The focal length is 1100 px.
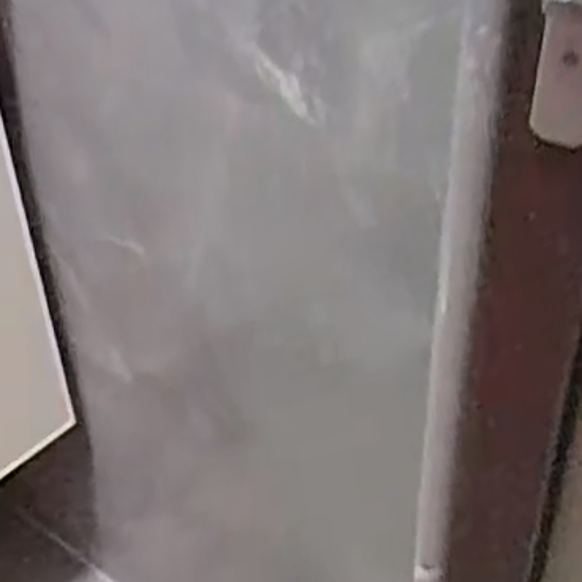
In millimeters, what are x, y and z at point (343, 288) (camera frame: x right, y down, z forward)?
(38, -1, 801)

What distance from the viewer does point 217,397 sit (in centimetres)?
92.4

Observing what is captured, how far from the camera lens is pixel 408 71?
0.64 metres

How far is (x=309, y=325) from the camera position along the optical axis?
2.746 ft

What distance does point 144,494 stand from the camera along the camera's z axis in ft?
3.49

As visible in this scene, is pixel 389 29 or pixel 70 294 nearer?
pixel 389 29

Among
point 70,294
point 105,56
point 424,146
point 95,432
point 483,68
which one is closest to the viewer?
point 483,68

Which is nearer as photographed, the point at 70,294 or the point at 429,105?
the point at 429,105

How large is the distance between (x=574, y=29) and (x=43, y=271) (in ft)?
1.91

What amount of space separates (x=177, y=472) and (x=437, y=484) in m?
0.30

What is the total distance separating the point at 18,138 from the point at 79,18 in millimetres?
142

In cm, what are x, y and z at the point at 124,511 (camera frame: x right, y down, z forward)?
(-17.0, 22.4, 109.7)

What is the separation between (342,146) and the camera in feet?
2.31

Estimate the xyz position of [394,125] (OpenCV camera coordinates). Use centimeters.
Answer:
(6.1, -9.7, 67.0)

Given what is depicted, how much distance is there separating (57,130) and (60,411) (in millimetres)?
338

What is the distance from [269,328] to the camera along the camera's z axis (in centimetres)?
86.0

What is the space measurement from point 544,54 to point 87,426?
673 millimetres

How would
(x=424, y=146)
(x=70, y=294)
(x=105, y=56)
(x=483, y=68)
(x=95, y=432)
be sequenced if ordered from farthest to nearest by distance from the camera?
1. (x=95, y=432)
2. (x=70, y=294)
3. (x=105, y=56)
4. (x=424, y=146)
5. (x=483, y=68)

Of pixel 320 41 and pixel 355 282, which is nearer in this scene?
pixel 320 41

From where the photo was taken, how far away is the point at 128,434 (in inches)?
40.76

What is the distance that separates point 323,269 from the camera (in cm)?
79.9

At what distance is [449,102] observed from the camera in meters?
0.63

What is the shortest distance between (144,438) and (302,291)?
28.0 centimetres
